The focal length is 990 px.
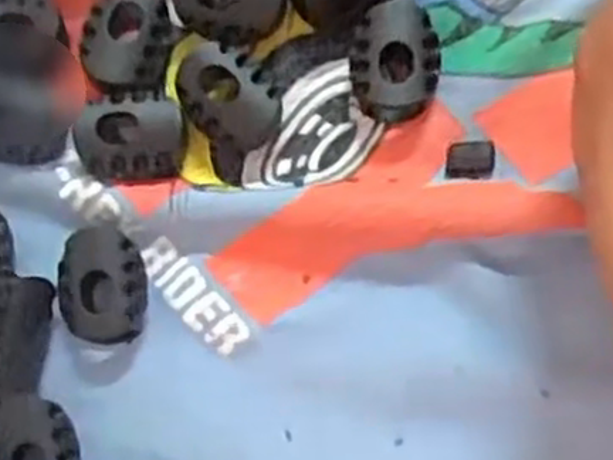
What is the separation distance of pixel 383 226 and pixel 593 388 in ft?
0.158

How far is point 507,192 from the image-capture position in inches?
7.52

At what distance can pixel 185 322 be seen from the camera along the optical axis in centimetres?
18.8

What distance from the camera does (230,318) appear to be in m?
0.187

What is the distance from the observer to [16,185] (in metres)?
0.195

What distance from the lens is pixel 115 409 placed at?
0.613 feet

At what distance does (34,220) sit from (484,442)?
9.7cm

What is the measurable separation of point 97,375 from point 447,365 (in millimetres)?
67

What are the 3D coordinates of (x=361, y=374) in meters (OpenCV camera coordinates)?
(0.010, 0.027, 0.188)

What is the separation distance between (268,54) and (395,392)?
2.82 inches

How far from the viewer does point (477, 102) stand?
19.8cm

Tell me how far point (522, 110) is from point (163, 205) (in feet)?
0.236

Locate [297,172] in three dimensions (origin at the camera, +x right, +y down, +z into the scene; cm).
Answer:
(-0.2, -1.1, 19.8)

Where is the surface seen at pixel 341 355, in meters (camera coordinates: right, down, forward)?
(0.007, 0.024, 0.188)

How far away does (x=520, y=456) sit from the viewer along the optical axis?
0.609 ft

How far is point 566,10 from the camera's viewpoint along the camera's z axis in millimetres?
200

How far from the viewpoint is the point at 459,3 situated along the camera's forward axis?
203 millimetres

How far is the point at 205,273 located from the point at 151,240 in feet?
0.042
